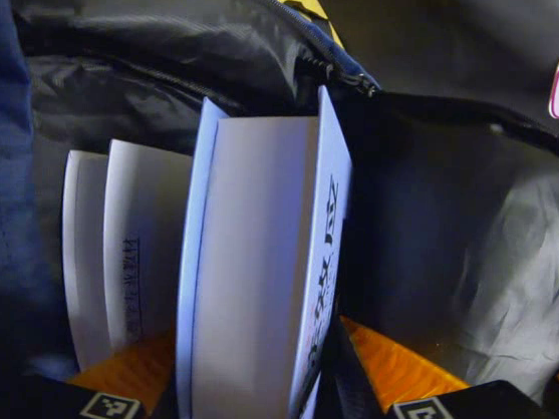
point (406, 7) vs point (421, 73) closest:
Point (406, 7).
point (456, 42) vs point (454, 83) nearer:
Point (456, 42).
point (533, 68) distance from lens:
310 millimeters.
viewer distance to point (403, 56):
379 millimeters.
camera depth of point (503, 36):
292 millimeters.
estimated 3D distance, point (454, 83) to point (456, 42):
76 millimeters.
